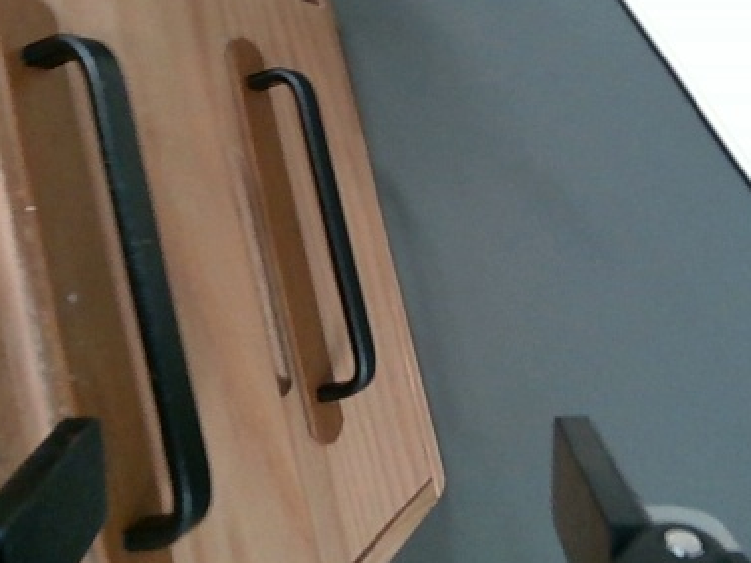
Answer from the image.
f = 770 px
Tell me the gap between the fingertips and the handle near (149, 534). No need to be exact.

12cm

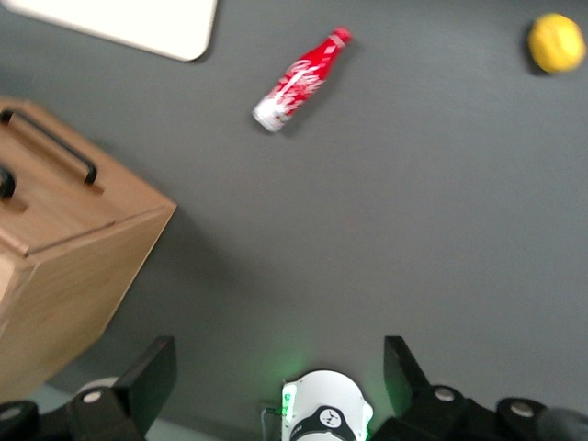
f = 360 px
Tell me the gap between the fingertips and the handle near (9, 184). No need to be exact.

43cm

